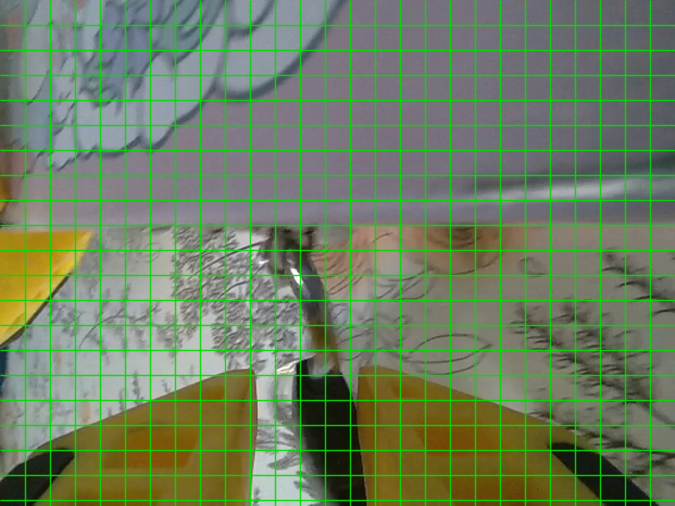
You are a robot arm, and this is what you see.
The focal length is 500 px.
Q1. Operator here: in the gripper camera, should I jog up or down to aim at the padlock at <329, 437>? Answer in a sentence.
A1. Shift down, then it points at the padlock at <329, 437>.

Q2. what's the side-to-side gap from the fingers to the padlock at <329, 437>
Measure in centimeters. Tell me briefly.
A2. Maybe 0.6 centimeters to the right.

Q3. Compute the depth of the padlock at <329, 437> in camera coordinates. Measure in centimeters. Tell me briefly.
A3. Roughly 11.5 centimeters.

